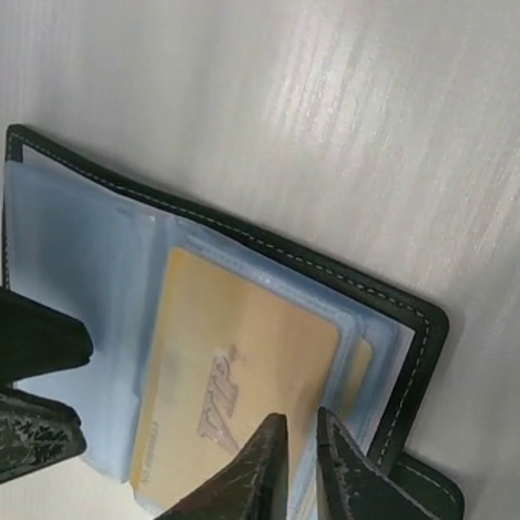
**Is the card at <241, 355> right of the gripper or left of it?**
left

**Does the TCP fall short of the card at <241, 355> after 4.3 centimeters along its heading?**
no

